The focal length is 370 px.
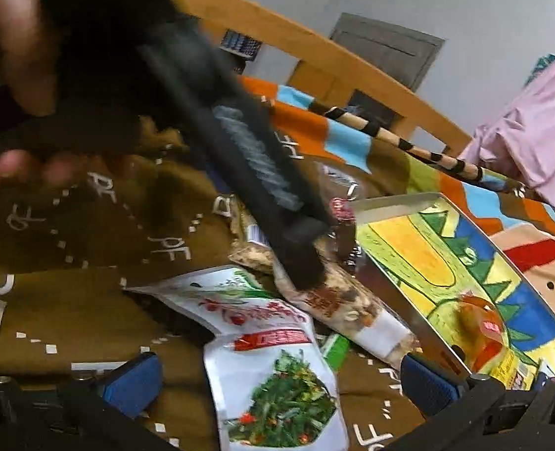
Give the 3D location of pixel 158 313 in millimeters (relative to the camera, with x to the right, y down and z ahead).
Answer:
(-59, 42, 171)

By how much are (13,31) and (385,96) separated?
26.30 inches

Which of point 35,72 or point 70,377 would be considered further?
point 70,377

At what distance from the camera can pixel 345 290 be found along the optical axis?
0.749 ft

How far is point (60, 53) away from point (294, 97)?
46.7 cm

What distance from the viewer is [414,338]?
253 millimetres

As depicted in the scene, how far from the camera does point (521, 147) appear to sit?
0.71m

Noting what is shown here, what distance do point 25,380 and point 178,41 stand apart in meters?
0.13

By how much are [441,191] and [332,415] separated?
0.43m

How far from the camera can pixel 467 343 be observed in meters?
0.32

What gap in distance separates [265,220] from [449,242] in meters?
0.42

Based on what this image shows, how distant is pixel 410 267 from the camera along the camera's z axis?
0.39m

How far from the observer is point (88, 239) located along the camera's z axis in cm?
19.4

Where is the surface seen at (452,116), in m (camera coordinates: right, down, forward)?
(0.662, -0.430, 1.260)

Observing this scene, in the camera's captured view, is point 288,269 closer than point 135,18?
No

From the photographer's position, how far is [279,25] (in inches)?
20.36

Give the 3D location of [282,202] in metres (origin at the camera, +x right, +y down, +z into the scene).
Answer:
(0.001, -0.006, 0.103)

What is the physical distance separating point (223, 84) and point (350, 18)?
88.64 inches

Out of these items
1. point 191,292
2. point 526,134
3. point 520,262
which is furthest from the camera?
point 526,134

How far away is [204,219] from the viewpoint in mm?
270

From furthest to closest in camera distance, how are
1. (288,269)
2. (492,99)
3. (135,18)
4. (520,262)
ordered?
(492,99) > (520,262) > (288,269) > (135,18)

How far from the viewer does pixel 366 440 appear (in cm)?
18.8

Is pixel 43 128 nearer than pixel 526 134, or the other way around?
pixel 43 128
